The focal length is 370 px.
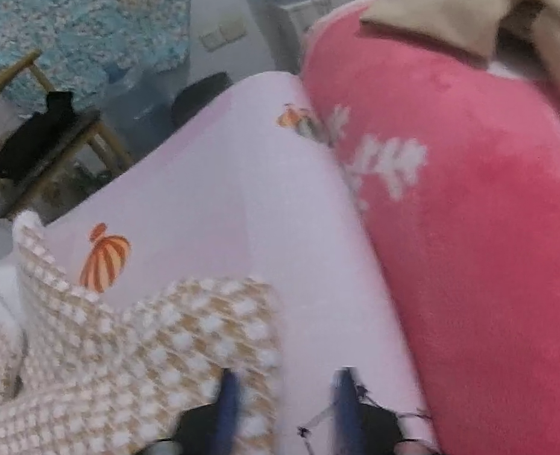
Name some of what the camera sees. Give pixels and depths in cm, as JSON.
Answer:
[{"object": "pink blanket", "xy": [552, 317], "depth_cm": 8.0}, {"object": "sheet", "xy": [233, 184], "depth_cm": 20.1}]

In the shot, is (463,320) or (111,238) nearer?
(463,320)

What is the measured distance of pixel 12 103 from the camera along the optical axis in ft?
4.077

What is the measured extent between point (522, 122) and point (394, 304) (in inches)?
3.51

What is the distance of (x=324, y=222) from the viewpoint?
0.522 feet

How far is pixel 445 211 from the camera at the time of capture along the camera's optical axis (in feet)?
0.401

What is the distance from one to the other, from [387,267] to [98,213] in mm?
255

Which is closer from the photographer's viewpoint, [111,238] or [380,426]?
[380,426]

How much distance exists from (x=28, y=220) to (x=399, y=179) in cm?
22.6

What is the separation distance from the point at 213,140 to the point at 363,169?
12.4cm

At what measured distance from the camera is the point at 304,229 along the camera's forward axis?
15.7 centimetres

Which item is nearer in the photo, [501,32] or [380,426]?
[380,426]

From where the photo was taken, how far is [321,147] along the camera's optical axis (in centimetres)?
19.6

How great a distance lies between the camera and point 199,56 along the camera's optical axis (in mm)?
1361

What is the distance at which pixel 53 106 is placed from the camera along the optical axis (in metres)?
0.941

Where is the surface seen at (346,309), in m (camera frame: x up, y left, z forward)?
(-0.029, -0.024, 0.129)

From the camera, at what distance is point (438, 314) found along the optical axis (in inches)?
4.32

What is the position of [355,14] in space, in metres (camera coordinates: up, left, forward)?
(0.166, -0.055, 0.249)
